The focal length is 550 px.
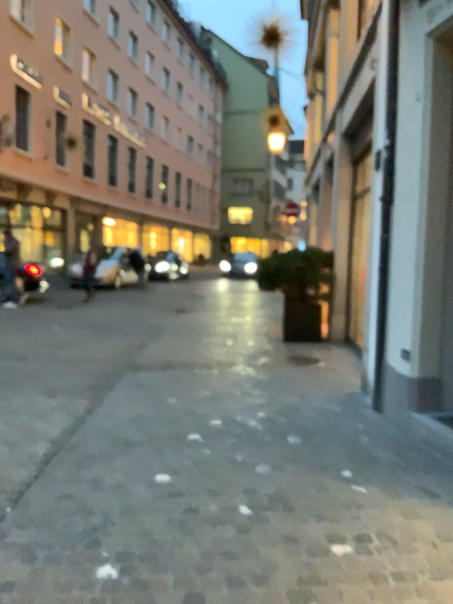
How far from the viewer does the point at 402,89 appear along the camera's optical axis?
404cm

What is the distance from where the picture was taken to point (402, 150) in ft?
13.2

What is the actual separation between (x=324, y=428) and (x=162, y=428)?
3.94 ft

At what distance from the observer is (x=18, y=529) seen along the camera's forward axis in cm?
257

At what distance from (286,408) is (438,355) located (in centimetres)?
131

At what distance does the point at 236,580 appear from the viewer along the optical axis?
2.16 m

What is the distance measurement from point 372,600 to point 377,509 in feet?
2.47

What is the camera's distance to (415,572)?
86.3 inches

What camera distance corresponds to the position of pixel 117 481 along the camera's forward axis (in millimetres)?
3093

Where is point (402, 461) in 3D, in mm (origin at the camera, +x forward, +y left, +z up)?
(3373, -1094, -989)

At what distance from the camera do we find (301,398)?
193 inches

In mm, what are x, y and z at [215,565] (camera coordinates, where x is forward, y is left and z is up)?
(2263, 44, -1093)

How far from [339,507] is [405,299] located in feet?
5.91

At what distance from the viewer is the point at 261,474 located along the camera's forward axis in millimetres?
3188

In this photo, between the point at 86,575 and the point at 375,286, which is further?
the point at 375,286

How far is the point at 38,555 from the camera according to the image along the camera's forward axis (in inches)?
92.4

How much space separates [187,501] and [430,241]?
2417 mm

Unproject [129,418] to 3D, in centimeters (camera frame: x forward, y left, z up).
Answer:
(430, 76, -92)

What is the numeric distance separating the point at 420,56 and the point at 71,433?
3614 mm
